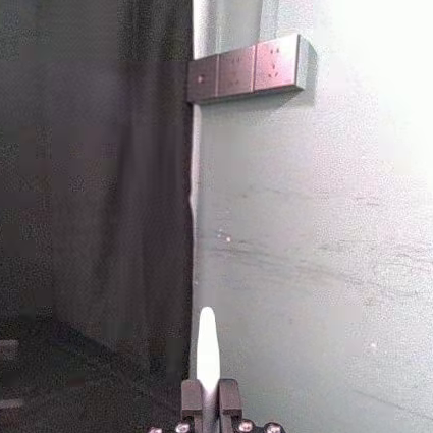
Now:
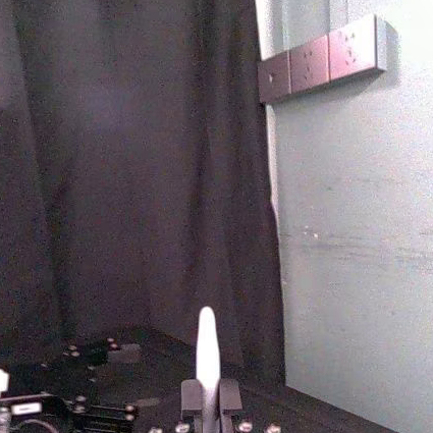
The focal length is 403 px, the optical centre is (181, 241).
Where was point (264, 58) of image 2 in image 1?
[196, 58]
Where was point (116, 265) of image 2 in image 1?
[22, 251]
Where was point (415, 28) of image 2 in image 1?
[333, 52]
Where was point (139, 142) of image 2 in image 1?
[58, 125]
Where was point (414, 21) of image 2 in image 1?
[332, 46]
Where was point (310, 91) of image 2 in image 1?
[235, 97]
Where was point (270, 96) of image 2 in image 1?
[197, 96]
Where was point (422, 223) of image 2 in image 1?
[322, 238]
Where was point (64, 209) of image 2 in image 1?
out of view
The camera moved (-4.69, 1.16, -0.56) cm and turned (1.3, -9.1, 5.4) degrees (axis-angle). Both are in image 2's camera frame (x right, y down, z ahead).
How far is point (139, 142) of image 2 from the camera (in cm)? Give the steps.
Same point in image 1: (58, 125)
Lens distortion: small
With the camera's turn undone = (58, 125) rotated by (-1.3, 9.1, -5.4) degrees = (116, 147)
Disparity in x = 116 - 139 = -23 px
Pixels from centre = 116 - 181 = -65 px
Depth = (focal length * move right - pixels from centre * move ahead) / disparity = (403 * (-4.69) - (-65) * (-0.56)) / (-23) = (-1890.07 - 36.4) / (-23) = -1926.47 / (-23) = 83.8 cm
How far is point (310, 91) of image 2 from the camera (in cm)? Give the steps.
Same point in image 1: (235, 97)
Lens distortion: small
With the camera's turn undone = (235, 97) rotated by (-1.3, 9.1, -5.4) degrees = (287, 95)
Disparity in x = 287 - 310 = -23 px
Pixels from centre = 287 - 181 = 106 px
Depth = (focal length * move right - pixels from centre * move ahead) / disparity = (403 * (-4.69) - 106 * (-0.56)) / (-23) = (-1890.07 - (-59.36)) / (-23) = -1830.71 / (-23) = 79.6 cm
